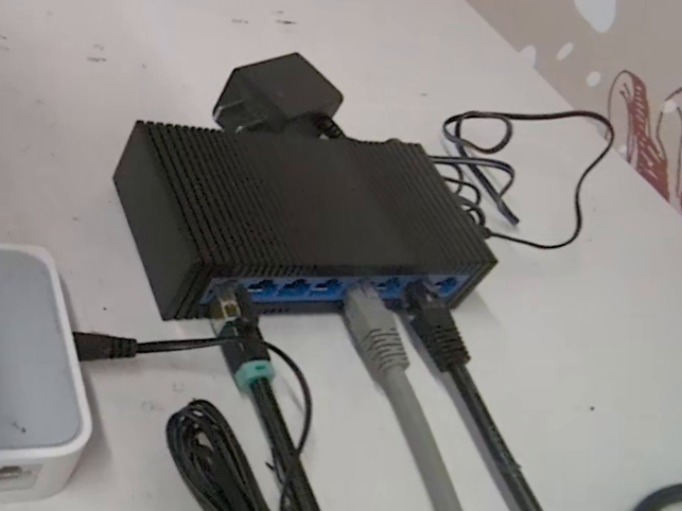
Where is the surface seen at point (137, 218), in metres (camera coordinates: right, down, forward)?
(-0.075, -0.013, 0.259)

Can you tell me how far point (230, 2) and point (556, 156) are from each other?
21.8cm

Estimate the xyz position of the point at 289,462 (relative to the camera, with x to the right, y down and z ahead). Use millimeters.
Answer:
(-16, 59, 217)

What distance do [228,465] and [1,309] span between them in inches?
2.99

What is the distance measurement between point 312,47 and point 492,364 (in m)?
0.216

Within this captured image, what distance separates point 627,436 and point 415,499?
12.5 cm

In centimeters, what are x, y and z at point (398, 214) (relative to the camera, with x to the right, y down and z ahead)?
(1.8, -1.3, 30.9)

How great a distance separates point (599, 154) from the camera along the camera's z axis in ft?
1.793

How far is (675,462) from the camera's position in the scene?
0.344 meters

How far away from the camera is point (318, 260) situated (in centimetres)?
26.4

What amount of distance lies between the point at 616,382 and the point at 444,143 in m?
0.152

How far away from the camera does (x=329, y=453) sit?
0.796 feet

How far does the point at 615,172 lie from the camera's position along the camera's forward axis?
540 millimetres

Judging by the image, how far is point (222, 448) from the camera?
199 mm

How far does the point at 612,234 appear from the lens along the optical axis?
18.51 inches

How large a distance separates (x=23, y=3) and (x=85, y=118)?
0.272ft

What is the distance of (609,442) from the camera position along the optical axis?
33.0 centimetres

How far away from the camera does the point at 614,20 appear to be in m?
0.618
